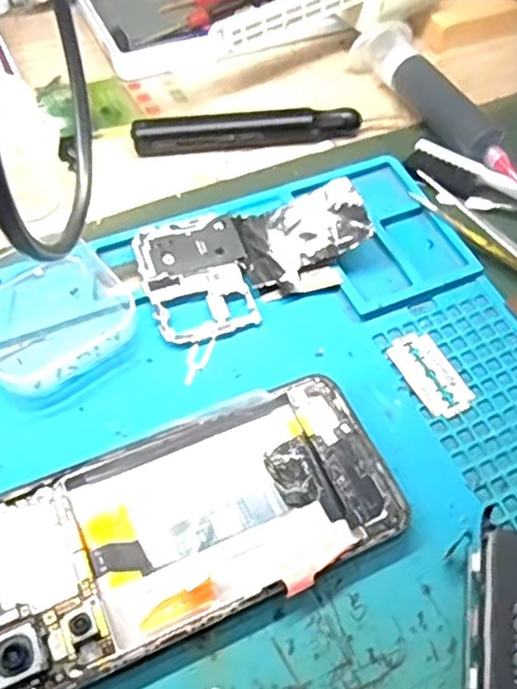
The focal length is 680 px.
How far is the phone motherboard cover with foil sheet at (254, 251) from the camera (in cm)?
31.6
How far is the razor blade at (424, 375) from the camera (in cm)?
29.6
